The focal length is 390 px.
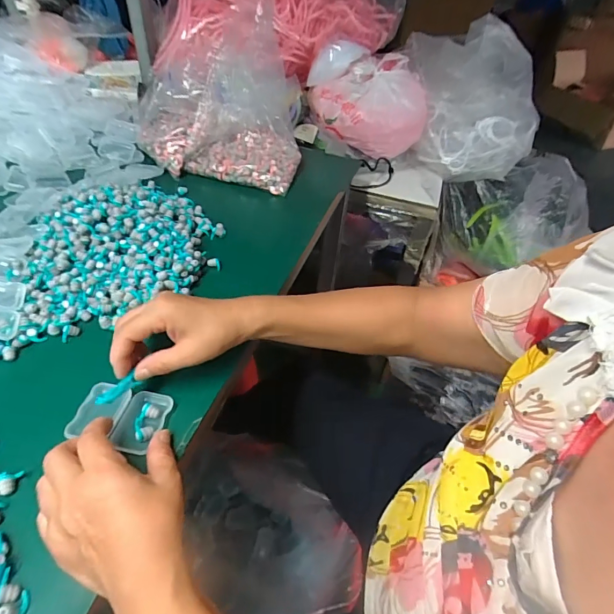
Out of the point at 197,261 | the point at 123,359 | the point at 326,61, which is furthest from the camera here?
the point at 326,61

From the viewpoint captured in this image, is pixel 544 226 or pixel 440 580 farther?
pixel 544 226

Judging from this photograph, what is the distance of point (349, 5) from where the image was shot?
77.4 centimetres

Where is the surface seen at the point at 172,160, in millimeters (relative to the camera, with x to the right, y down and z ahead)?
(-228, -247, 655)

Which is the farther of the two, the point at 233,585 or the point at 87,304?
the point at 233,585

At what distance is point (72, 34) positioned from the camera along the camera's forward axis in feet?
2.595

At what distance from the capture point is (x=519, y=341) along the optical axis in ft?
0.937

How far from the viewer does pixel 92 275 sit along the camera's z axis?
0.458m

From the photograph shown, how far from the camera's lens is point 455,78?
821 millimetres

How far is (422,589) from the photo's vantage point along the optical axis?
0.293 m

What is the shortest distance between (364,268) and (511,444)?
4.450 ft

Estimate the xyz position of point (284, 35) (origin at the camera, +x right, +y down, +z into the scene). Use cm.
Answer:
(-4.4, -53.2, 75.5)

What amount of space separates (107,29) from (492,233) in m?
0.953

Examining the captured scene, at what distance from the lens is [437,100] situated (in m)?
0.843

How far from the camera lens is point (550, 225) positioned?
86.0cm

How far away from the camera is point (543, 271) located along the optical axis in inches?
11.17

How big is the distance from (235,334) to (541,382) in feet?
0.793

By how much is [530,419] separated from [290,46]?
2.699 feet

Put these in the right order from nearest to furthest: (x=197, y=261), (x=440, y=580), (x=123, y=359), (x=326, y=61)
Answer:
(x=440, y=580), (x=123, y=359), (x=197, y=261), (x=326, y=61)

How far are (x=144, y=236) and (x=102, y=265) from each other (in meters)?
0.060

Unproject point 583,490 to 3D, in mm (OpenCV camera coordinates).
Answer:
(143, 95, 200)

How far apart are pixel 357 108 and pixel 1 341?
27.77 inches

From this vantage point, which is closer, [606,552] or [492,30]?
[606,552]
